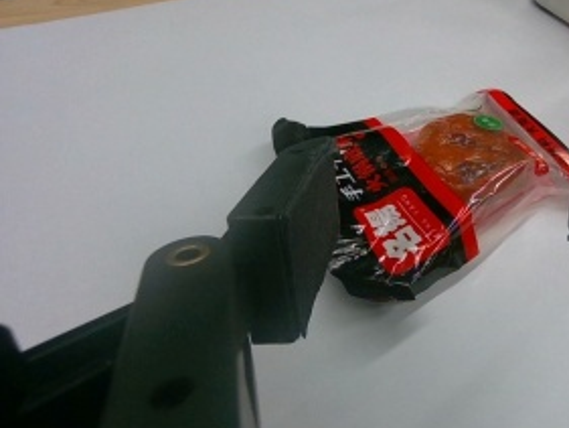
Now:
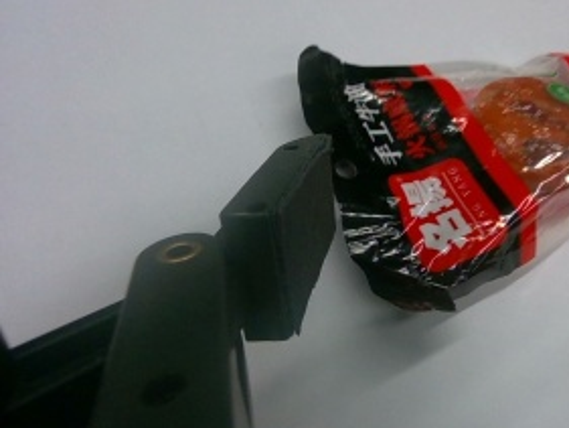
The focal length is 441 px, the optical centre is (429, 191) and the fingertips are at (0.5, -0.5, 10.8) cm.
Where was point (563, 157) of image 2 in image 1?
[489, 172]
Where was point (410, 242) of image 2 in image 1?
[375, 256]
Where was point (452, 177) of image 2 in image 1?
[404, 202]
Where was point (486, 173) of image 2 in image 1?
[430, 194]
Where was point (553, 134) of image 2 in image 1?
[481, 156]
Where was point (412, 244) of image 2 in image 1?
[377, 257]
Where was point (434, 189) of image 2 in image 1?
[391, 213]
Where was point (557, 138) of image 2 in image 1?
[484, 158]
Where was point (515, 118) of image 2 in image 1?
[449, 148]
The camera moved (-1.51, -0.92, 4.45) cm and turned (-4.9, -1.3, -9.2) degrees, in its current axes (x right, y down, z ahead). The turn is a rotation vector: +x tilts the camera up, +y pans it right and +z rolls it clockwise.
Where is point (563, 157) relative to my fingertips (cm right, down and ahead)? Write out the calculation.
Match in image 1: (489, 172)
Lens distortion: small
Without the rotation = (489, 172) rotated by (4.9, 1.3, 9.2) degrees = (505, 145)
Shift in x = 505 − 563 = -58 px
Pixels from centre = 505 − 429 = 76 px
Depth = (focal length × move right − pixels from centre × move ahead) ÷ shift = (441 × (-1.51) − 76 × 4.45) ÷ (-58) = (-665.91 − 338.2) ÷ (-58) = -1004.11 ÷ (-58) = 17.3 cm
Right of the camera = (x − centre x) × depth ÷ focal length = (563 − 429) × 17.3 ÷ 441 = 5.3 cm
Down from the camera = (y − centre y) × depth ÷ focal length = (157 − 191) × 17.3 ÷ 441 = -1.3 cm
From the fingertips = (right, down, depth) − fingertips = (5.3, -1.3, 17.3) − (0.5, -0.5, 10.8) = (4.8, -0.8, 6.5) cm
Is that point where the fingertips would close? no
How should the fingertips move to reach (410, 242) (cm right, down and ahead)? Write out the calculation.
Match in image 1: (375, 256)
Lens distortion: small
Without the rotation = (375, 256) rotated by (4.9, 1.3, 9.2) degrees = (379, 209)
Shift in y = 209 − 242 = -33 px
Pixels from centre = 209 − 191 = 18 px
Depth = (focal length × move down − pixels from centre × move ahead) ÷ shift = (441 × (-0.92) − 18 × 4.45) ÷ (-33) = (-405.72 − 80.1) ÷ (-33) = -485.82 ÷ (-33) = 14.7 cm
Right of the camera = (x − centre x) × depth ÷ focal length = (410 − 429) × 14.7 ÷ 441 = -0.6 cm
Down from the camera = (y − centre y) × depth ÷ focal length = (242 − 191) × 14.7 ÷ 441 = 1.7 cm
From the fingertips = (right, down, depth) − fingertips = (-0.6, 1.7, 14.7) − (0.5, -0.5, 10.8) = (-1.1, 2.2, 3.9) cm
Is that point where the fingertips would close? no
